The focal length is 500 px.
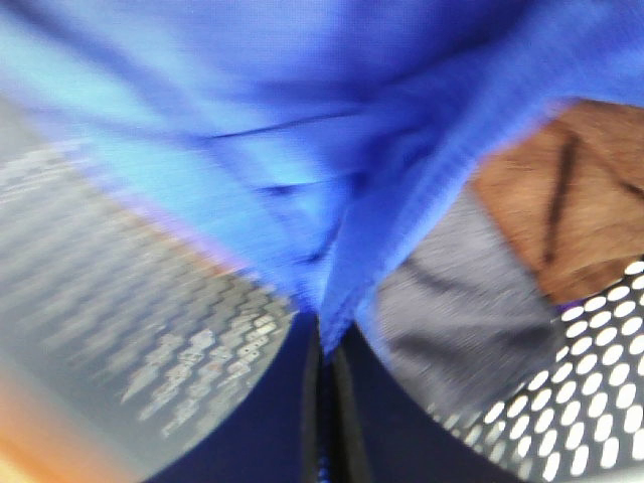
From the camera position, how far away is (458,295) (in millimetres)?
227

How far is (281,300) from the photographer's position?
243 millimetres

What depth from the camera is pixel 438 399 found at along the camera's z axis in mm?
231

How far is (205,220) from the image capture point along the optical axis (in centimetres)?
22.7

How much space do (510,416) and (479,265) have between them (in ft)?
0.210

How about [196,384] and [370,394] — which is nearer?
[370,394]

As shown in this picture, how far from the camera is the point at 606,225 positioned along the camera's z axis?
199 millimetres

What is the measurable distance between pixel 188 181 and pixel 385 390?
159 mm

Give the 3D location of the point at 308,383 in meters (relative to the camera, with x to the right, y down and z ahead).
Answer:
(-0.002, 0.028, 0.085)

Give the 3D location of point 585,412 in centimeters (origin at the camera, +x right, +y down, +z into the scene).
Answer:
(10.2, 7.4, 19.2)

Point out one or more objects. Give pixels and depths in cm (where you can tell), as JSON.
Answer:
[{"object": "perforated grey basket", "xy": [594, 393], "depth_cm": 19.4}, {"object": "royal-blue towel", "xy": [303, 132]}]

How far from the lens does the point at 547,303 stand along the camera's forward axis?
22.2cm

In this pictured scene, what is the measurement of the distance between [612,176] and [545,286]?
0.054m

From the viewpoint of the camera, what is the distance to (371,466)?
6.1 cm

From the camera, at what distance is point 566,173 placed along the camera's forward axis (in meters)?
0.205

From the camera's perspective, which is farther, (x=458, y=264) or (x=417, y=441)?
(x=458, y=264)

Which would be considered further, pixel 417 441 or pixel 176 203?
pixel 176 203

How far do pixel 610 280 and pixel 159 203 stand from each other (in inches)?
7.94
